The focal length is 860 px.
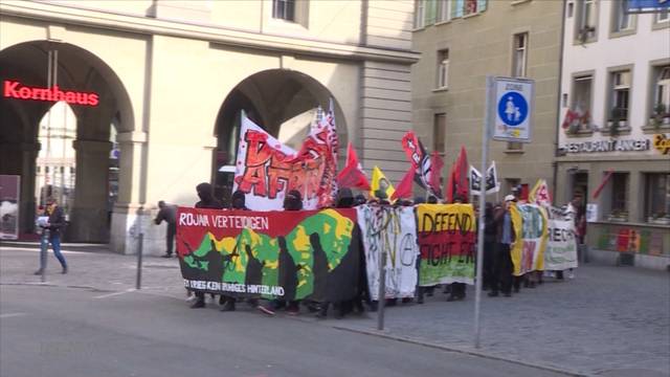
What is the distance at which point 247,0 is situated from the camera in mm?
24984

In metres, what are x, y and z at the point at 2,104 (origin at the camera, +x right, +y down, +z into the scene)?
(-12.60, -3.19, 32.53)

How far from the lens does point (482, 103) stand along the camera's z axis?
37250 millimetres

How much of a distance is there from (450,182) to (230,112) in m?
17.5

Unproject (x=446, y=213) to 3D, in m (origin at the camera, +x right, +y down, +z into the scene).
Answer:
(2.00, 0.44, 15.41)

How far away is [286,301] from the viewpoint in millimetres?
13070

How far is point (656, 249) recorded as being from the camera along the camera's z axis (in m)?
28.1

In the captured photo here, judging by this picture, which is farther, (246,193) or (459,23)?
(459,23)

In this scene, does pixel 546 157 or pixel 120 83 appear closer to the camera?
pixel 120 83

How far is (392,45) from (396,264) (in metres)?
14.6

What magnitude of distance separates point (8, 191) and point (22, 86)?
418 cm

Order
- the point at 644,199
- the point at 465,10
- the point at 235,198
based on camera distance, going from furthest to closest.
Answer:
the point at 465,10, the point at 644,199, the point at 235,198

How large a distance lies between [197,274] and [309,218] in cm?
223

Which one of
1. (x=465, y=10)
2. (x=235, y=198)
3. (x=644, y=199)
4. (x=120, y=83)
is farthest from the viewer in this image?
(x=465, y=10)

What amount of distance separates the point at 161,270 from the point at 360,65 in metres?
10.5

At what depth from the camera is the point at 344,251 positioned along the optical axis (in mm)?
12641

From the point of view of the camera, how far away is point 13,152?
3297cm

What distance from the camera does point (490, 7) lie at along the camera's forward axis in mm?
37000

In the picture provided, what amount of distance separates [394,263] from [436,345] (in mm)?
3292

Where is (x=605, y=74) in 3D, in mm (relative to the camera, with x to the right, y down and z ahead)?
(9693, -4068, 30734)

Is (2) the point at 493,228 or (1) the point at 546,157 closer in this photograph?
(2) the point at 493,228

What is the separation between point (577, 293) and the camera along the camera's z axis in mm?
17594

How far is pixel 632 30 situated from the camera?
97.1 feet
